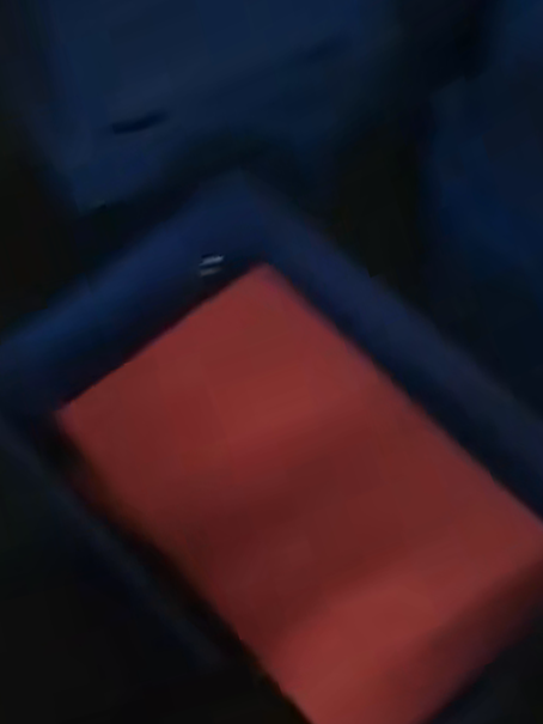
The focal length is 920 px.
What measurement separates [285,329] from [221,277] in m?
0.184

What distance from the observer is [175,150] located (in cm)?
104.4

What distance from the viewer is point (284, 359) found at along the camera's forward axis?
850mm

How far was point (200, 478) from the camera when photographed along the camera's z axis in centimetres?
82.6

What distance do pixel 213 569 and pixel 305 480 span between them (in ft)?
0.385

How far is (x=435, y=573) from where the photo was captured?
0.811m

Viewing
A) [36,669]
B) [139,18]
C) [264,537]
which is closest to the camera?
[36,669]

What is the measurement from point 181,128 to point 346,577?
0.522 metres

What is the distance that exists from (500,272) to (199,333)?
29.3 cm

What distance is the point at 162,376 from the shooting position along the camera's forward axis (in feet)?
2.890

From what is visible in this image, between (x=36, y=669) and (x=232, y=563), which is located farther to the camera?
(x=232, y=563)

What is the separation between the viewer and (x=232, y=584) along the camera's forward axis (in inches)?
32.40

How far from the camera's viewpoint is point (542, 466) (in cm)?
88.5

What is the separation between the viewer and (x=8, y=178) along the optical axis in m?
1.089

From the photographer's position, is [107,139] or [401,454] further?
[107,139]

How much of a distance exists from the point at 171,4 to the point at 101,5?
0.238ft

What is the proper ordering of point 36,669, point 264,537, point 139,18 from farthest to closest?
point 139,18, point 264,537, point 36,669

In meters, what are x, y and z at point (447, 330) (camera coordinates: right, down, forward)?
(0.173, -0.029, 0.926)

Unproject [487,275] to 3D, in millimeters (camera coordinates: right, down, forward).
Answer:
(205, -80, 905)

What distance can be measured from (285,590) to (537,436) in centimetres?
28.3

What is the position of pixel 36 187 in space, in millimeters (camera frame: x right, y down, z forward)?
(-276, -204, 1084)

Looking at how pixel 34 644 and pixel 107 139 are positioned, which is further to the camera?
pixel 107 139

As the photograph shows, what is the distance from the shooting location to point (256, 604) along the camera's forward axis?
0.822 metres
